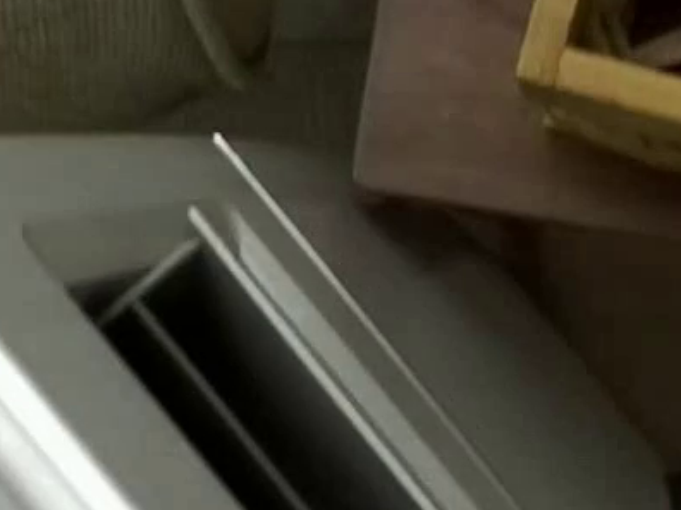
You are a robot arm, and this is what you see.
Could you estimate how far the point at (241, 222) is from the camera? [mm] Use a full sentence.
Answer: From the lens, the point at (241, 222) is about 363 millimetres away.
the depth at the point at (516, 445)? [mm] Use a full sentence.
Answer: Along the camera's viewing axis, the point at (516, 445) is 409 millimetres out.
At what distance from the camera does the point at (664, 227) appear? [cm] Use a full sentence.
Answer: The point at (664, 227) lies at roughly 43.5 centimetres from the camera.
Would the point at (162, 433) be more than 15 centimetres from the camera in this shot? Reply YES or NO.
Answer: YES
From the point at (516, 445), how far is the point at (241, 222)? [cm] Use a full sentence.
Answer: A straight line from the point at (516, 445) to the point at (241, 222) would be 12.0 centimetres long.
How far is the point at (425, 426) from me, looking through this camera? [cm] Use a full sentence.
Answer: Measured from the camera, the point at (425, 426) is 33.9 centimetres away.
